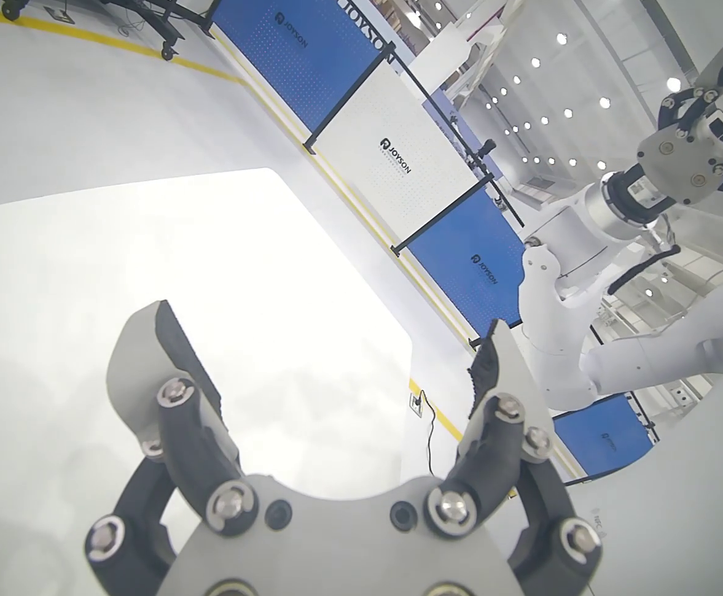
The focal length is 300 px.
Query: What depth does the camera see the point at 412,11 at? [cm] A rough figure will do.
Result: 465 cm
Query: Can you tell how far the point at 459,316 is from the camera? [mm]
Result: 3523 mm
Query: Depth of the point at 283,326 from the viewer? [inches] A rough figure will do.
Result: 18 in
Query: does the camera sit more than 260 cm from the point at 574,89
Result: yep
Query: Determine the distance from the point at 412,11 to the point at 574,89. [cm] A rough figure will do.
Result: 307 cm
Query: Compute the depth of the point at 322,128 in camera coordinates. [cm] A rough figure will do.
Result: 296 cm
